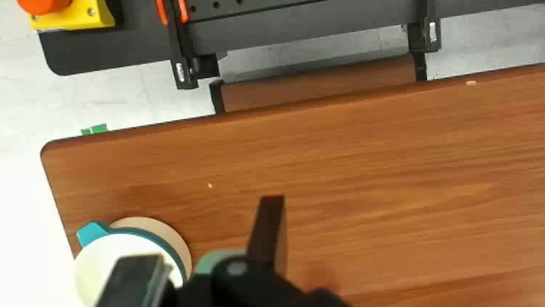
Question: If I'm looking through this camera, how far away is the point at (362, 19)? Reply in plain English.
Answer: The camera is 59.6 cm from the point at (362, 19).

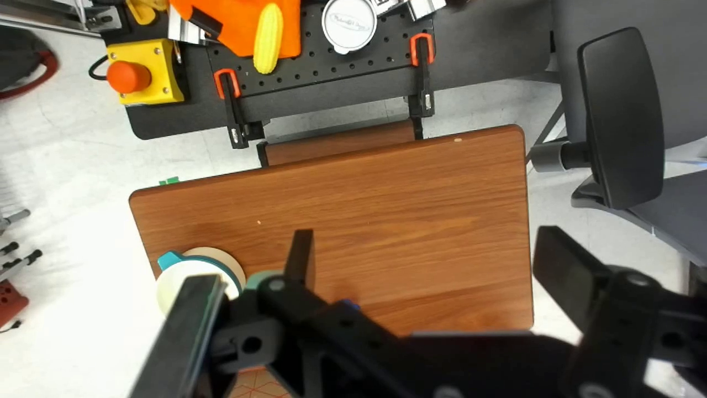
Question: If I'm looking through this camera, how far away is the point at (167, 347)? Reply in plain English.
Answer: The camera is 8.9 cm from the point at (167, 347).

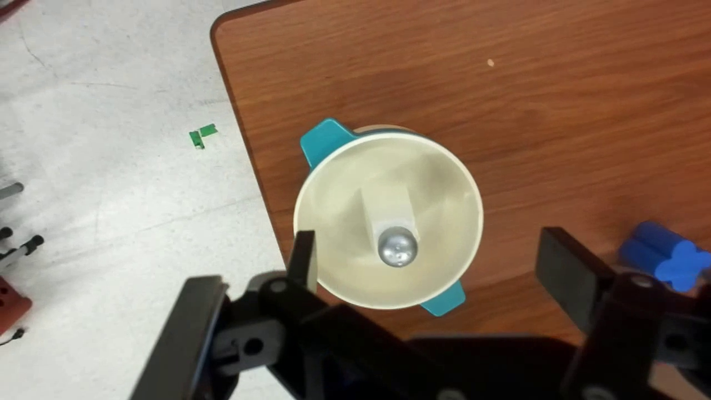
Question: If I'm looking through this camera, how far away is the point at (191, 28)? Reply in plain English.
Answer: The camera is 95.4 cm from the point at (191, 28).

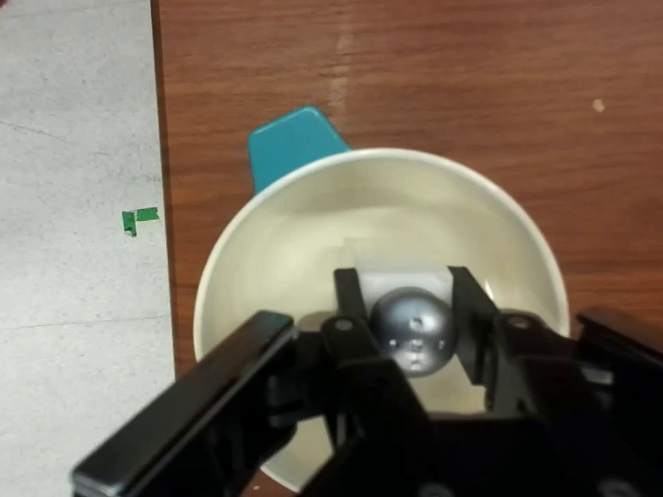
Question: If I'm looking through this camera, how far away is the point at (93, 435)? Reply in plain English.
Answer: The camera is 105.3 cm from the point at (93, 435).

